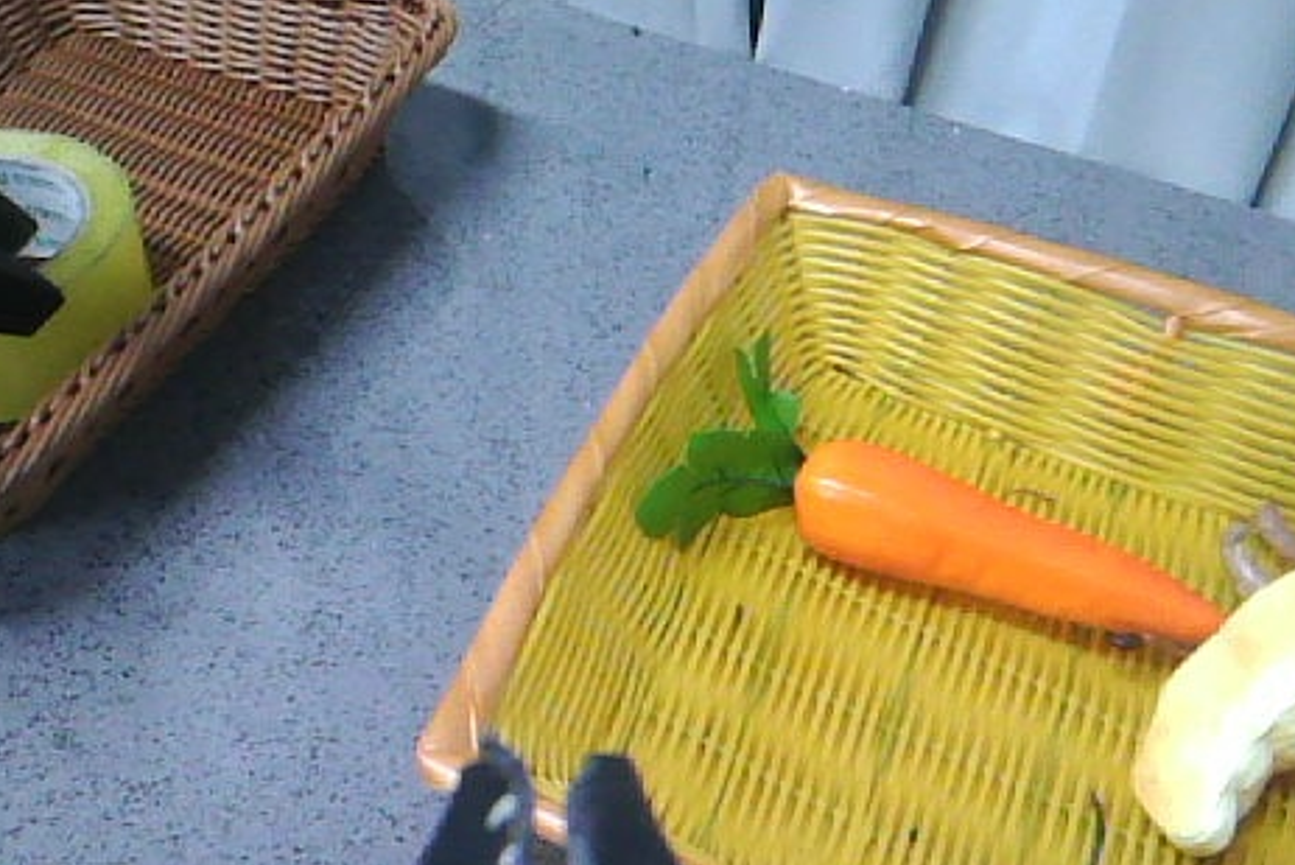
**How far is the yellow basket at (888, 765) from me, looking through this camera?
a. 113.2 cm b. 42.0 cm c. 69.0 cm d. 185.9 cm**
b

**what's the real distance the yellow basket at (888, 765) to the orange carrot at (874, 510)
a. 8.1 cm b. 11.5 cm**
a

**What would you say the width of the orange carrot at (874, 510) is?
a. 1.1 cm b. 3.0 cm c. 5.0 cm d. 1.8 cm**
b

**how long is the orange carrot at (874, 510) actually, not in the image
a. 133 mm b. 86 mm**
a

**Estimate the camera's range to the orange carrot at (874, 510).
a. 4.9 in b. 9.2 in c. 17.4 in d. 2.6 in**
c

